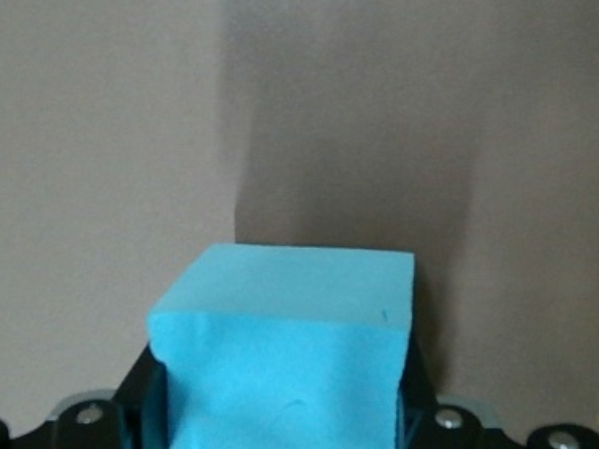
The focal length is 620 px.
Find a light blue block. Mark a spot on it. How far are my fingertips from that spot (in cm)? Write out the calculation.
Where the fingertips would meet: at (285, 381), depth ≈ 16.4 cm
Light blue block: at (281, 341), depth ≈ 13.3 cm
Forward = object depth - fingertip depth = 13.3 - 16.4 = -3.1 cm
Right of the fingertips ≈ 0.1 cm
Down from the fingertips ≈ -2.1 cm
Distance = sqrt(forward^2 + right^2 + down^2) = sqrt((-3.1)^2 + 0.1^2 + (-2.1)^2) = 3.7 cm
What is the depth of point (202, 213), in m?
0.202
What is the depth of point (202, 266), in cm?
17.0
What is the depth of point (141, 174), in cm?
20.2
